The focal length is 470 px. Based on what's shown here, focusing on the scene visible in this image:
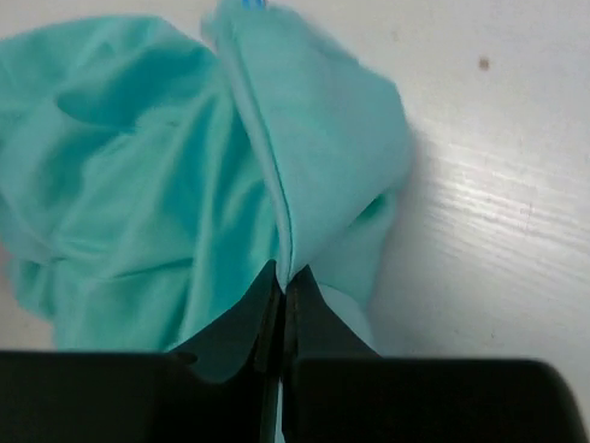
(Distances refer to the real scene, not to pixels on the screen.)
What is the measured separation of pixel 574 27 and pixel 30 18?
403 mm

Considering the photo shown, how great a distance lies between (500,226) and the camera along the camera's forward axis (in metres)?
0.25

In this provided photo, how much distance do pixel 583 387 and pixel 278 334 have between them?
21.8cm

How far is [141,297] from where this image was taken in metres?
0.26

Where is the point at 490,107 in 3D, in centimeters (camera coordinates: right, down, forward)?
(10.9, -6.4, 25.9)

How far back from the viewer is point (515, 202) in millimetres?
251

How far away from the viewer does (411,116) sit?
27.5 cm

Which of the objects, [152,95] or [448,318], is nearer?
[448,318]

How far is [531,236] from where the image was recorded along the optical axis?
9.73 inches

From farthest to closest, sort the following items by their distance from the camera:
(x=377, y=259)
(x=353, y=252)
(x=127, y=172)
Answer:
(x=127, y=172) → (x=377, y=259) → (x=353, y=252)

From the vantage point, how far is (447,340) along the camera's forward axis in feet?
0.85

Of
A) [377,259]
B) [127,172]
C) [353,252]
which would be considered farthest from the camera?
[127,172]

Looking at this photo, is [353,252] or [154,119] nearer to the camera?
[353,252]

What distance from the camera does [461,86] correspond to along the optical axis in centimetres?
26.5

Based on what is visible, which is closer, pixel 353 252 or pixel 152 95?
pixel 353 252

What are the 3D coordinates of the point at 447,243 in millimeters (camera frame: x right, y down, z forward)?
(86, 13, 263)

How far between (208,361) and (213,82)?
8.80 inches

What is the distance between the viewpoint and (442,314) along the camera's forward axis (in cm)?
26.1

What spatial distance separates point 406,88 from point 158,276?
178 millimetres

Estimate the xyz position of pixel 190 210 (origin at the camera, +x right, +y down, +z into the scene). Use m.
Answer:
(-0.056, -0.006, 0.258)

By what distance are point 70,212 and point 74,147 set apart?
3.8 cm

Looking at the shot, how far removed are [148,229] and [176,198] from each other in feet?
0.07

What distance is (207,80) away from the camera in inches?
11.04
